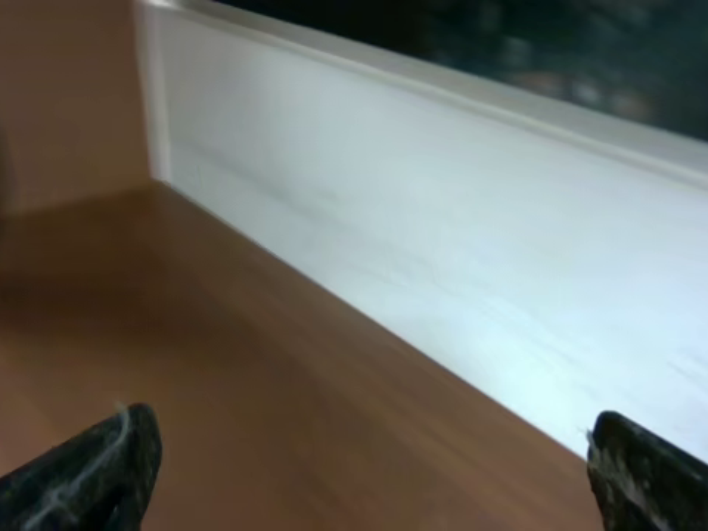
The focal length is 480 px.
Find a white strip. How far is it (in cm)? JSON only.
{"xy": [608, 264], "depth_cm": 50.9}
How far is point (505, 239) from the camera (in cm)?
57.9
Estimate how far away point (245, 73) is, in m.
0.780
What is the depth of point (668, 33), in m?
0.450
